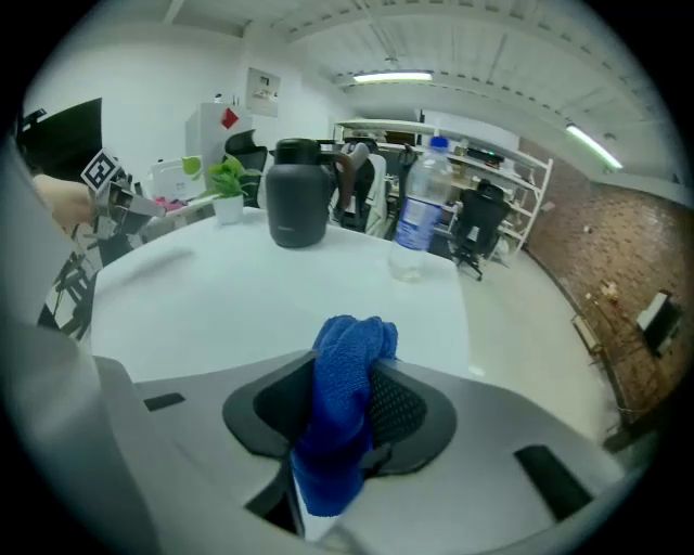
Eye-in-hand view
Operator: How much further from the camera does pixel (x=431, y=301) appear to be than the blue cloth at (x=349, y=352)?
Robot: It's 15.8 centimeters farther away.
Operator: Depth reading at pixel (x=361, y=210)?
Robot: Estimated at 142.6 centimeters.
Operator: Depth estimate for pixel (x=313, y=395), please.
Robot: Somewhere near 8.2 centimeters.
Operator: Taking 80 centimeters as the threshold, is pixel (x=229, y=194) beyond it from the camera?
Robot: No.
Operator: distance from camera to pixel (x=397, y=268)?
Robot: Looks like 28.0 centimeters.
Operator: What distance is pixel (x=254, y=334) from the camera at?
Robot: Estimated at 17.1 centimeters.
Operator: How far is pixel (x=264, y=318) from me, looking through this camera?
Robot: Estimated at 19.2 centimeters.
